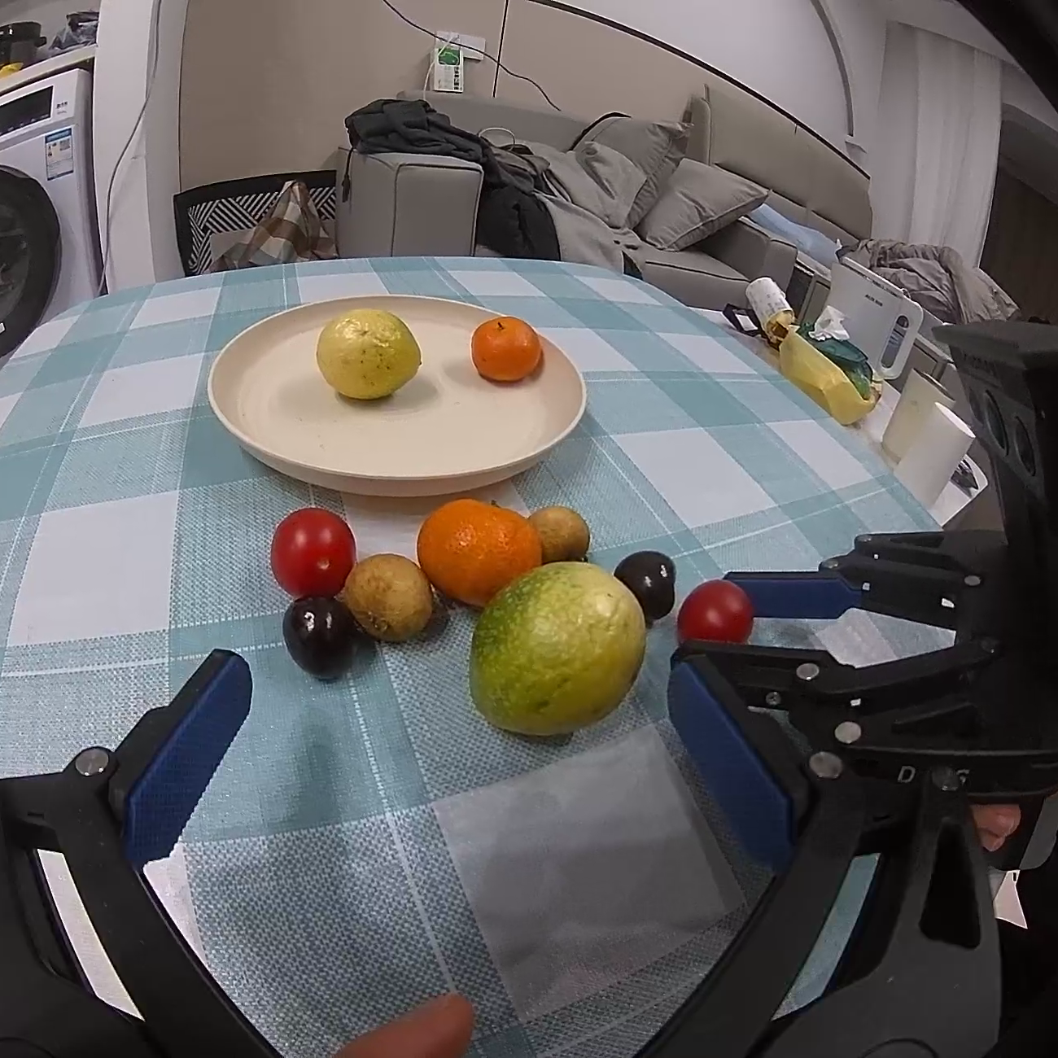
- width of the yellow-green citrus fruit at (369, 355)? Give it in centimeters. Number only.
= 5
- From where this photo was taken, how far away is the round cream plate at (391, 456)? Give it in centimeters. Number only.
= 23
- will need to grip the small orange mandarin at (507, 348), how wide is it
Give it in centimeters. Number only.
= 4
- Depth reading at the large green-yellow round fruit at (558, 648)? Give it in centimeters. Number only.
= 12
